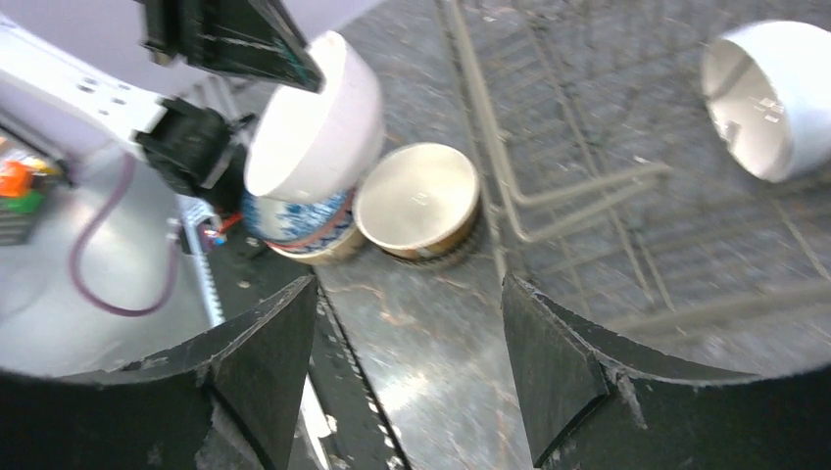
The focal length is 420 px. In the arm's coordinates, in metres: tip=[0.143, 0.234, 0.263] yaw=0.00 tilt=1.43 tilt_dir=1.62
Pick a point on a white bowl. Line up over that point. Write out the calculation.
White bowl: at (318, 137)
Where the gripper would land: (494, 401)
Error right in the image ~ -0.051 m
Error up in the image ~ 0.092 m
Image right, in the arm's axes = (cos(yaw), sin(yaw)) = (cos(0.00), sin(0.00)) = (1.000, 0.000)
Image up, in the arm's axes = (-sin(yaw), cos(yaw)) = (0.000, 1.000)
Move = error right * image right + error up * image up = -0.051 * (1.000, 0.000) + 0.092 * (0.000, 1.000) = (-0.051, 0.092) m
Goal = tip + move = (0.143, 0.234) + (-0.051, 0.092) = (0.092, 0.326) m
Length of the move = sqrt((-0.051)**2 + 0.092**2) = 0.105 m
Already lined up (within 0.02 m)? 0.105 >= 0.02, so no
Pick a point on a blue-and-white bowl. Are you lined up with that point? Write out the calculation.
Blue-and-white bowl: at (281, 222)
Where the gripper would land: (494, 401)
Error right in the image ~ -0.198 m
Error up in the image ~ 0.177 m
Image right, in the arm's axes = (cos(yaw), sin(yaw)) = (cos(0.00), sin(0.00)) = (1.000, 0.000)
Image up, in the arm's axes = (-sin(yaw), cos(yaw)) = (0.000, 1.000)
Move = error right * image right + error up * image up = -0.198 * (1.000, 0.000) + 0.177 * (0.000, 1.000) = (-0.198, 0.177) m
Goal = tip + move = (0.143, 0.234) + (-0.198, 0.177) = (-0.055, 0.411) m
Length of the move = sqrt((-0.198)**2 + 0.177**2) = 0.266 m
Lined up (within 0.02 m)? 0.266 >= 0.02, so no
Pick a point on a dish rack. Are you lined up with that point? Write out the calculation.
Dish rack: at (667, 245)
Where the gripper would land: (494, 401)
Error right in the image ~ 0.169 m
Error up in the image ~ 0.127 m
Image right, in the arm's axes = (cos(yaw), sin(yaw)) = (cos(0.00), sin(0.00)) = (1.000, 0.000)
Image up, in the arm's axes = (-sin(yaw), cos(yaw)) = (0.000, 1.000)
Move = error right * image right + error up * image up = 0.169 * (1.000, 0.000) + 0.127 * (0.000, 1.000) = (0.169, 0.127) m
Goal = tip + move = (0.143, 0.234) + (0.169, 0.127) = (0.312, 0.361) m
Length of the move = sqrt(0.169**2 + 0.127**2) = 0.211 m
Lined up (within 0.02 m)? 0.211 >= 0.02, so no
